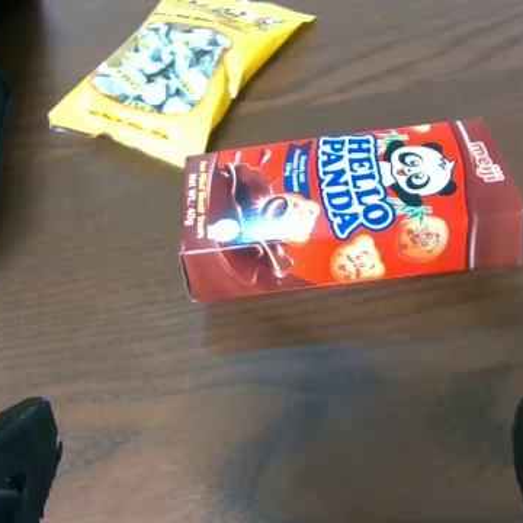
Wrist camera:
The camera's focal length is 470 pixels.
To slide the red Hello Panda box seen at x=355, y=208 away from the centre of the photo, which side of it should I push, left or right?
Answer:
Left
If the left half of the photo were blacked out, could you still see the part of the red Hello Panda box seen at x=355, y=208?
Answer:
Yes
